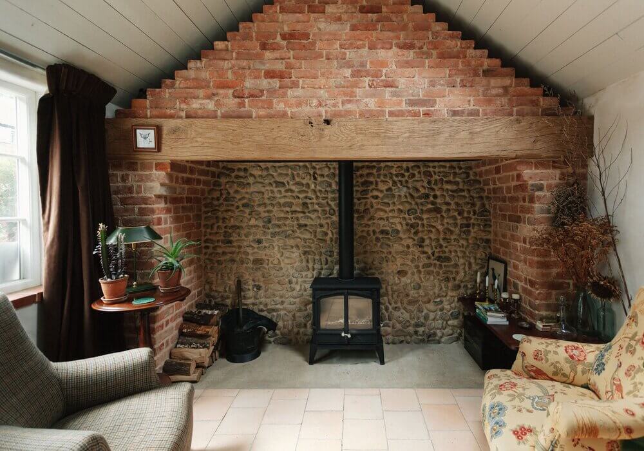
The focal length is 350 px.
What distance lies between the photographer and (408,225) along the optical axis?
3.88 m

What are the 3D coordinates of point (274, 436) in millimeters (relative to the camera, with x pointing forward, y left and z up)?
(2402, 328, -1442)

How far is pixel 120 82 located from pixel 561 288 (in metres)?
3.96

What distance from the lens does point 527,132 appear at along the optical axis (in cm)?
274

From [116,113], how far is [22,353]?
76.6 inches

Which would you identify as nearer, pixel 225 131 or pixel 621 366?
pixel 621 366

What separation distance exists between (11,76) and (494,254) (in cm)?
425

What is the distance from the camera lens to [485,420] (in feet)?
6.45

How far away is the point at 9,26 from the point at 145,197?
4.33 ft

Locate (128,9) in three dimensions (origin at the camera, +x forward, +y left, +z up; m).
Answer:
(2.34, 1.29, 1.43)

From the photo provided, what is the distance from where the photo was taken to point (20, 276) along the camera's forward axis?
2.46m

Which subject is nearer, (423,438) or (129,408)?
(129,408)

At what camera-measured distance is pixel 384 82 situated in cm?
279

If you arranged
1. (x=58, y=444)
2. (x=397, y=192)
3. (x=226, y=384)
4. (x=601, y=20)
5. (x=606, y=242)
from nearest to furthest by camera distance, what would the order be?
(x=58, y=444) < (x=601, y=20) < (x=606, y=242) < (x=226, y=384) < (x=397, y=192)

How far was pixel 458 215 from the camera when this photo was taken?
12.6 feet

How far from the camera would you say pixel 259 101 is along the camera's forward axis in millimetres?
2814

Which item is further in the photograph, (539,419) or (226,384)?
(226,384)

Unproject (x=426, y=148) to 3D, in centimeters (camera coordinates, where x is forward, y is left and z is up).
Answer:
(276, -82, 61)

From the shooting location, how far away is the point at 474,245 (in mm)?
3859

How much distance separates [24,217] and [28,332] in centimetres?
79

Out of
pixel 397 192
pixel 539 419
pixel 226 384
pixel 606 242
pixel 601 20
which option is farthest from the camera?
pixel 397 192

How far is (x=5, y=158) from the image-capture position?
2344 mm

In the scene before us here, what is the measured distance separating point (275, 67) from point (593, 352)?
9.69 ft
